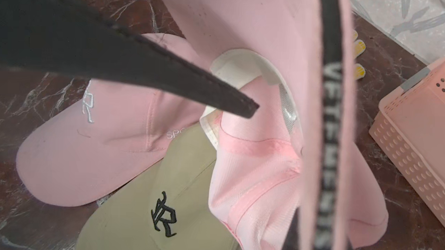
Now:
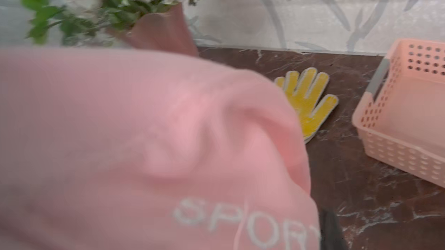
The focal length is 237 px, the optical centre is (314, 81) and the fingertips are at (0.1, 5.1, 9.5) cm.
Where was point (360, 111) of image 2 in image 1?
[388, 99]
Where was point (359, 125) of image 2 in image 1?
[382, 109]
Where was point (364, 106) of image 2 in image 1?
[393, 97]
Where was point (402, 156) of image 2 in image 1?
[400, 152]
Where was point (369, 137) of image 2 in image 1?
[384, 123]
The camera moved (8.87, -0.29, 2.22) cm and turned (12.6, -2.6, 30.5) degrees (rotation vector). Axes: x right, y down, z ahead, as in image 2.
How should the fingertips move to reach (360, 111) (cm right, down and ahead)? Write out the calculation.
Same point in image 1: (388, 99)
Lens distortion: small
With the camera's turn undone = (388, 99) rotated by (-12.6, 2.6, -30.5) degrees = (414, 106)
Disparity in x = 414 - 360 = 54 px
Pixels from centre = 414 - 314 = 100 px
Depth = (focal length * move right - pixels from centre * move ahead) / disparity = (237 * 8.87 - 100 * 2.22) / 54 = (2102.19 - 222) / 54 = 1880.19 / 54 = 34.8 cm
Right of the camera: about 6.6 cm
Down from the camera: about 4.1 cm
Offset = (right, down, depth) - fingertips = (6.6, 4.1, 34.8) - (0.1, 5.1, 9.5) = (6.5, -1.0, 25.3) cm
Between the fingers? no
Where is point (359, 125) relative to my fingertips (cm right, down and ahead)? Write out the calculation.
Same point in image 1: (382, 109)
Lens distortion: small
With the camera's turn undone = (382, 109) rotated by (-12.6, 2.6, -30.5) degrees = (415, 118)
Disparity in x = 415 - 359 = 56 px
Pixels from centre = 415 - 314 = 101 px
Depth = (focal length * move right - pixels from centre * move ahead) / disparity = (237 * 8.87 - 101 * 2.22) / 56 = (2102.19 - 224.22) / 56 = 1877.97 / 56 = 33.5 cm
Right of the camera: about 6.3 cm
Down from the camera: about 5.8 cm
Offset = (right, down, depth) - fingertips = (6.3, 5.8, 33.5) - (0.1, 5.1, 9.5) = (6.2, 0.7, 24.0) cm
Between the fingers? no
